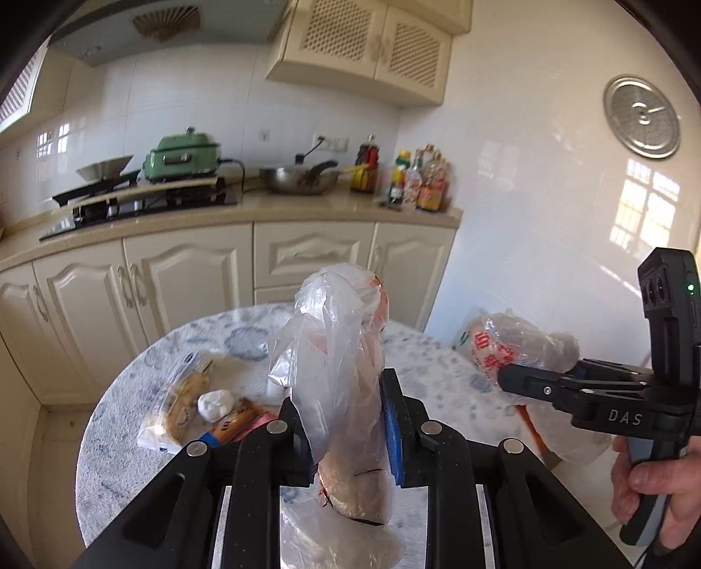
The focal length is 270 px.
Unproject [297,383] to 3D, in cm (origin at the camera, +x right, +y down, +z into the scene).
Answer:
(-2.1, 3.1, 10.4)

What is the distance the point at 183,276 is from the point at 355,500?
804 mm

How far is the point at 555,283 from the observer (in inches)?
27.56

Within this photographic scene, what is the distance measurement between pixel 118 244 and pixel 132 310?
0.224 metres

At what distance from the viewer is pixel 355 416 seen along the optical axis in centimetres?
10.1

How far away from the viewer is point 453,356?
1.388 ft

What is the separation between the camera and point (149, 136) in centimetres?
77.7

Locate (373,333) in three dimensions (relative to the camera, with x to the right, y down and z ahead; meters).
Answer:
(0.010, 0.012, 0.122)

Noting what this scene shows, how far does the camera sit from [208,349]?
1.168ft

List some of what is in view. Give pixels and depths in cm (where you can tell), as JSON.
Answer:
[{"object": "round table", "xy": [132, 442]}, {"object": "white wad", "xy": [216, 404], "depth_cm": 26.1}]

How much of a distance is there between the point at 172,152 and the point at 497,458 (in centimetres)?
89.2

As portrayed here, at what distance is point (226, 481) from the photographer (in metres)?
0.063

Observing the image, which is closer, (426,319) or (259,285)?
(259,285)

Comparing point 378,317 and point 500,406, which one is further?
point 500,406

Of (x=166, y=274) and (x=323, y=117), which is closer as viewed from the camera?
(x=166, y=274)

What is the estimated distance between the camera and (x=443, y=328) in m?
1.212

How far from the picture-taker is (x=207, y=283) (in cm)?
74.6

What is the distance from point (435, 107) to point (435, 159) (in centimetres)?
37.4
